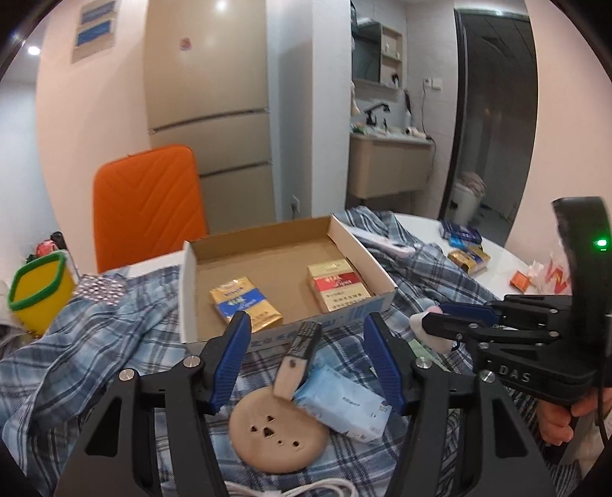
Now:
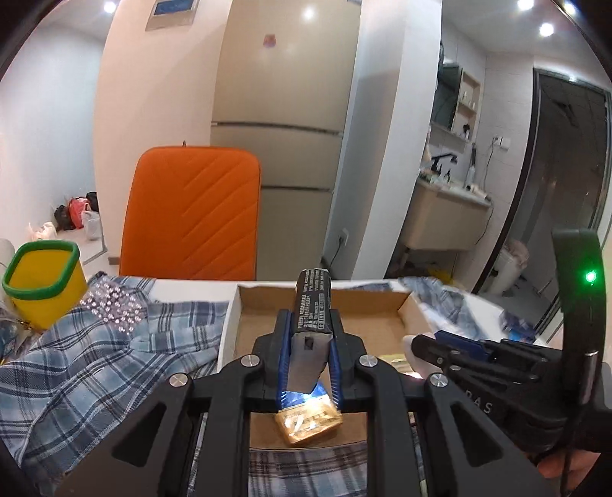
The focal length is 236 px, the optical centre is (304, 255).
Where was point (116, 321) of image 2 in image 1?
[104, 299]
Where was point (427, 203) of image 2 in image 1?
[366, 153]
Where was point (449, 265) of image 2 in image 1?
[407, 207]
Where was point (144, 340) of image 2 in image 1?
[128, 306]
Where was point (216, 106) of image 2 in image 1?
[149, 114]
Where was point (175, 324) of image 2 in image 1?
[149, 287]
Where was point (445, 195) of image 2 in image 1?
[382, 142]
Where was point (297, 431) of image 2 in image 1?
hidden
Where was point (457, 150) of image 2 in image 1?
[389, 99]
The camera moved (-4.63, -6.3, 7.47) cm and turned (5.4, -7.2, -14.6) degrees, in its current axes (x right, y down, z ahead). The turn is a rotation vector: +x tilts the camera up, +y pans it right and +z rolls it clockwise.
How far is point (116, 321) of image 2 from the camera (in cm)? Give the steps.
In image 1: (104, 299)
Lens distortion: too large to triangulate
Depth ≈ 20.8 cm
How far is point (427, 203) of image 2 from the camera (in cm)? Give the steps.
In image 1: (366, 153)
Lens distortion: too large to triangulate
Depth ≈ 119.7 cm
